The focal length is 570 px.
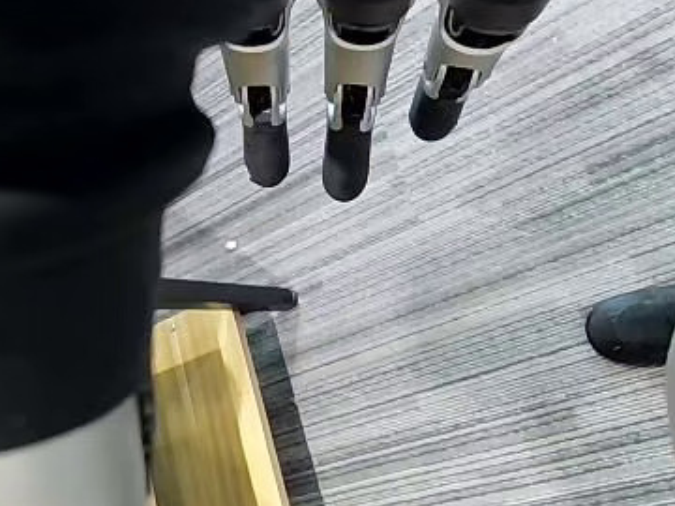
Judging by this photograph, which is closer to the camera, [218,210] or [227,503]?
[227,503]

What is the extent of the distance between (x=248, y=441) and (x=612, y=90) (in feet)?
1.705

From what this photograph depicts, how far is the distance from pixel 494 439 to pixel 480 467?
0.033m

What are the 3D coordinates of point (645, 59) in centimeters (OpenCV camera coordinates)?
(30.0, -19.0, 55.7)

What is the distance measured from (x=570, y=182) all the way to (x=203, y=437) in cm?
47.5

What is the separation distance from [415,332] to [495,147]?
8.81 inches

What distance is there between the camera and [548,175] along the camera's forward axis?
0.591 meters

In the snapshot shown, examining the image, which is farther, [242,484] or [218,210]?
[218,210]

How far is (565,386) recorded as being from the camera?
0.574 m

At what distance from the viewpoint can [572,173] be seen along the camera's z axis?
582mm

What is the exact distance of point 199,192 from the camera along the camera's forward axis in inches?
32.43

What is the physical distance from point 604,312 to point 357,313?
265 mm

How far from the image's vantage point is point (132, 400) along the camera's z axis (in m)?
0.065

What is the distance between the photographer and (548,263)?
1.924ft

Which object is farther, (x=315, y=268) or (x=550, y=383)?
(x=315, y=268)

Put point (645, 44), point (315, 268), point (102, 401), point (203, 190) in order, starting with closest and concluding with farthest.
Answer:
1. point (102, 401)
2. point (645, 44)
3. point (315, 268)
4. point (203, 190)

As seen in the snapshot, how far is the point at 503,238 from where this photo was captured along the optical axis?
0.610 m

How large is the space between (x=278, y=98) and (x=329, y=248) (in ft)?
1.881

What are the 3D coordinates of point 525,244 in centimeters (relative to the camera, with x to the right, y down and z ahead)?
(19.3, -0.9, 59.9)

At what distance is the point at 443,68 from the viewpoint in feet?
0.456

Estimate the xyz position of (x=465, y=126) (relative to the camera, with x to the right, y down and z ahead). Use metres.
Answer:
(0.143, -0.142, 0.635)

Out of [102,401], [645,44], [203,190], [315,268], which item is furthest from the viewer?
[203,190]

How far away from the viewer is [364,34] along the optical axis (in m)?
0.123
